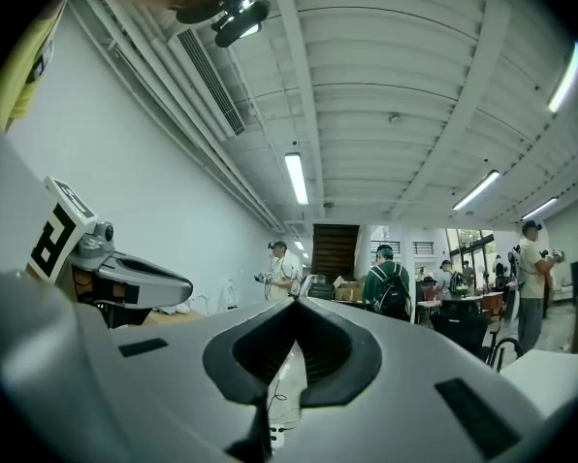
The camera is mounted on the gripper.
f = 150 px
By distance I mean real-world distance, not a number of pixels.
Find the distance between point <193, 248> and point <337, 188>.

262 centimetres

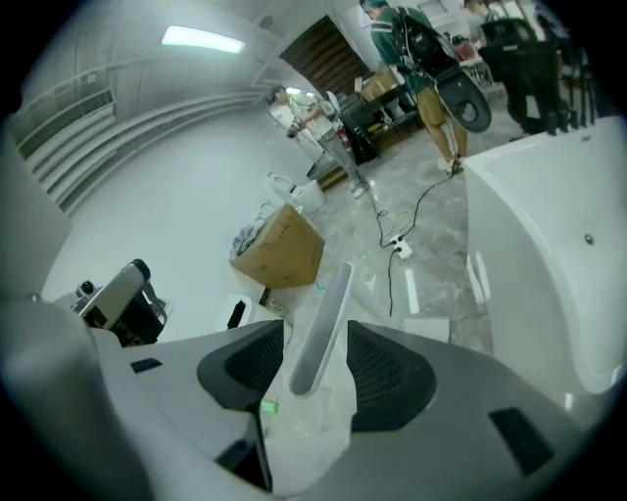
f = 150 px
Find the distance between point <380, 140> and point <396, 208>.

200 centimetres

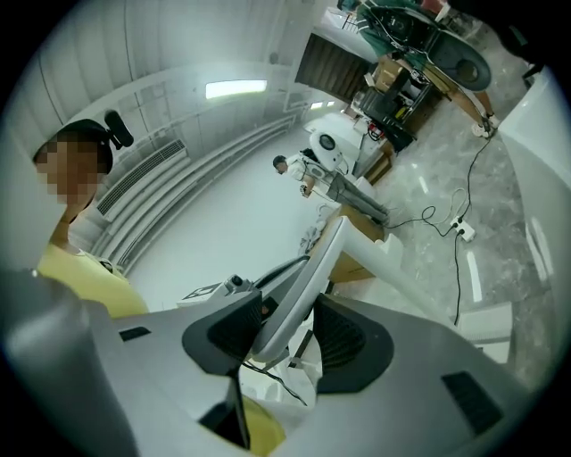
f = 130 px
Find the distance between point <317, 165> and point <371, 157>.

239 centimetres

